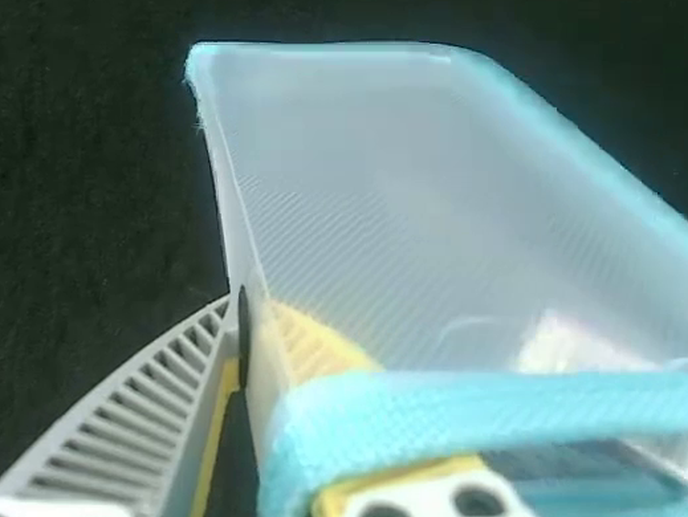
Along the camera's viewing axis, point (593,196) is 10.2 inches out.
The camera sees point (672,316) at a depth of 9.7 inches.
Point (573,133) has a depth from the camera of 10.8 inches.
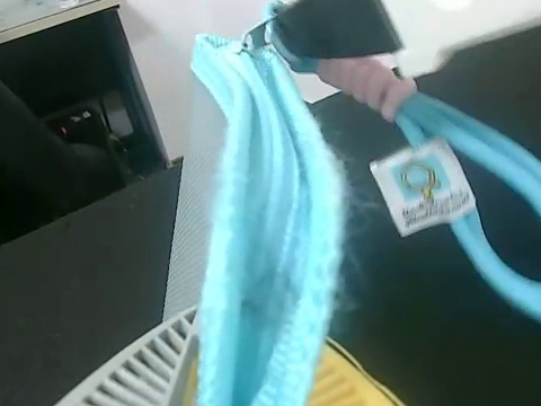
Along the camera's viewing axis, point (356,232) is 12.7 inches out.
The camera sees point (489,86) at a depth of 16.2 inches.
Point (414,334) has a depth from the camera of 10.4 inches.
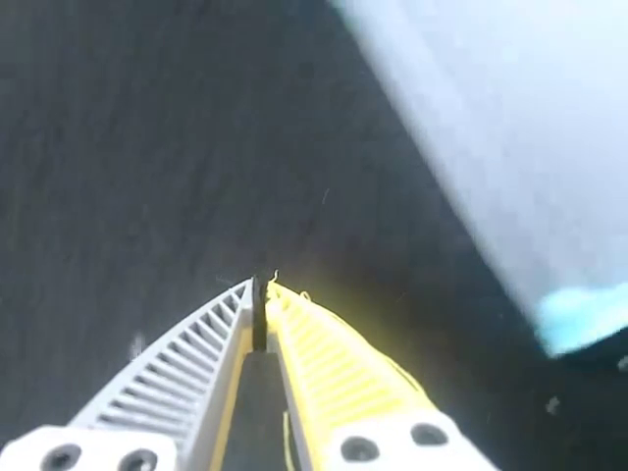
Along the camera's viewing axis, point (504,205) is 7.1 inches out.
The camera sees point (113,130) at a depth of 9.2 inches.
Point (300,182) has a depth from the camera of 7.9 inches.
